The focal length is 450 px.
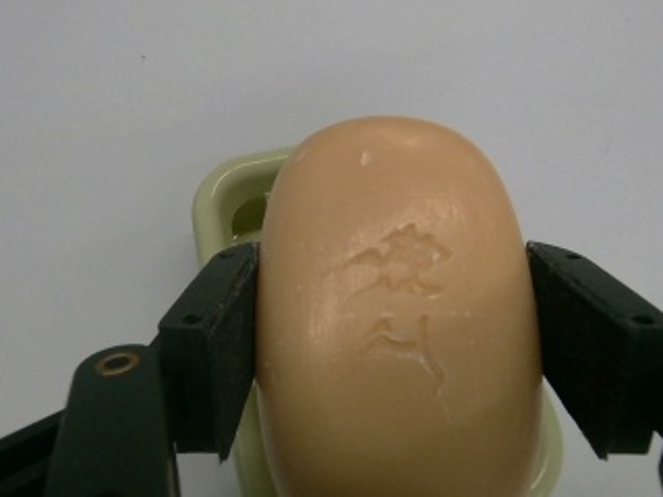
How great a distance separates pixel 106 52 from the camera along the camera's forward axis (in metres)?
0.208

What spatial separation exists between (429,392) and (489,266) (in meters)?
0.026

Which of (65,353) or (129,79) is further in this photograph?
(129,79)

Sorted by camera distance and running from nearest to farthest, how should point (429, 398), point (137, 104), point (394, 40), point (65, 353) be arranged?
1. point (429, 398)
2. point (65, 353)
3. point (137, 104)
4. point (394, 40)

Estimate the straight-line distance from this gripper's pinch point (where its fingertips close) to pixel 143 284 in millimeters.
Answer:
96

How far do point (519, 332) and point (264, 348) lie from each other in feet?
0.153

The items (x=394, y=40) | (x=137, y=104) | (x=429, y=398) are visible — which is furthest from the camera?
(x=394, y=40)

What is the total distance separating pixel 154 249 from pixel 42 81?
3.93 inches

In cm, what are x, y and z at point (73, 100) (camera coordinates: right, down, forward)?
(-11.1, -6.4, 19.6)

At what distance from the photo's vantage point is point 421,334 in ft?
0.249

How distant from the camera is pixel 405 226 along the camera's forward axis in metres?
0.082

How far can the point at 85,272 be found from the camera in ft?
0.543

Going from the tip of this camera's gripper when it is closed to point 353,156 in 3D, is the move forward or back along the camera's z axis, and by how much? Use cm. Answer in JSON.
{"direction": "back", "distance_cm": 2.4}

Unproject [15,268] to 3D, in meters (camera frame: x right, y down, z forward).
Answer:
(-0.114, 0.007, 0.165)

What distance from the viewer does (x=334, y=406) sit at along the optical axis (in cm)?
7.5

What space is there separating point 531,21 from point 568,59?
0.094 feet

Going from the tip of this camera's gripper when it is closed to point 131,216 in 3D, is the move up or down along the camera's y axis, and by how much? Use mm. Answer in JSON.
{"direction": "up", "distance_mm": 20}

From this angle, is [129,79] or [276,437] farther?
[129,79]

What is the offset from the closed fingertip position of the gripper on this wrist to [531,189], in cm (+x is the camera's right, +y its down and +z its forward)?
(7.0, -3.2, 7.2)

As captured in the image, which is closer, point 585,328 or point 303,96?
point 585,328

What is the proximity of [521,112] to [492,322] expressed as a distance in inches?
6.10

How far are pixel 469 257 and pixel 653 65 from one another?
0.212 m

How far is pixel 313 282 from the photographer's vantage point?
80mm

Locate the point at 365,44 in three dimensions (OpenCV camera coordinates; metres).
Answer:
(0.017, -0.098, 0.215)

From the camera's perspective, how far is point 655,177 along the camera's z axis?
19.0 cm

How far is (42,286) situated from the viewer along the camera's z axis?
163mm

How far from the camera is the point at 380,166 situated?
0.287ft
